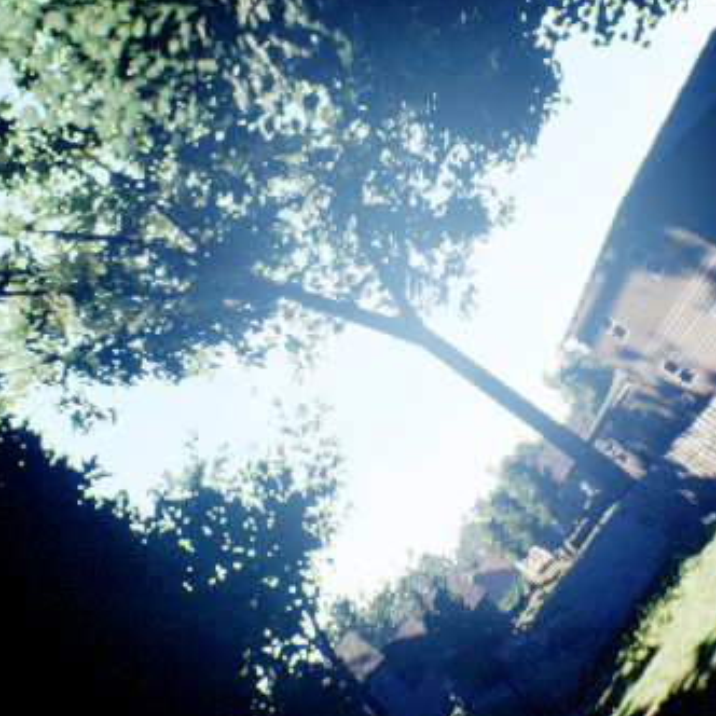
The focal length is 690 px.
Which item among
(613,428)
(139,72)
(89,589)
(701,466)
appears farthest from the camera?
(613,428)

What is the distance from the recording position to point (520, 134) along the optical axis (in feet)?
54.7

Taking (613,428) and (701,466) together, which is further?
(613,428)

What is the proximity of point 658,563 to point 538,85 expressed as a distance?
440 inches

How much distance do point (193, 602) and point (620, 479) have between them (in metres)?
17.0

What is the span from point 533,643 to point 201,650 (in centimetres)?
1140

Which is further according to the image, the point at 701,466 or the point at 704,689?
the point at 701,466

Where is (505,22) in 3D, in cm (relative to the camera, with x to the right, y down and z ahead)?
(448, -1001, 1989)

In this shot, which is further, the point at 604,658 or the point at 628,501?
the point at 628,501

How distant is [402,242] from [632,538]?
12053mm

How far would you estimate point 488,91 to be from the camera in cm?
1717

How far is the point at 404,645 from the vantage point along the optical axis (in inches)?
2498

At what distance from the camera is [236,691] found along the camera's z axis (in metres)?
23.1

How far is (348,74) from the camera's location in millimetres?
14454

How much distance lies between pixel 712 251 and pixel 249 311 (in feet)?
55.3

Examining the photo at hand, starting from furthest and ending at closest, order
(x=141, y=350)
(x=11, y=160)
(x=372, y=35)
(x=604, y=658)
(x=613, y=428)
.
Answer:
(x=613, y=428) > (x=141, y=350) > (x=11, y=160) > (x=372, y=35) > (x=604, y=658)

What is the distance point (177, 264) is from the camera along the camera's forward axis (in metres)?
24.4

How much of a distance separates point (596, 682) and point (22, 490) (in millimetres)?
23878

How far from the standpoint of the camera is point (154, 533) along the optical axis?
3386cm

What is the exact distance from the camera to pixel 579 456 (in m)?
19.8

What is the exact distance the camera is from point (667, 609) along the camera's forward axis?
10.0m

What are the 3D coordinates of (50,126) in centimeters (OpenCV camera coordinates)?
(-562, -434, 1353)

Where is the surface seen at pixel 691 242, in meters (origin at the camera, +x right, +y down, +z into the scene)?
(12.24, -4.20, 23.79)
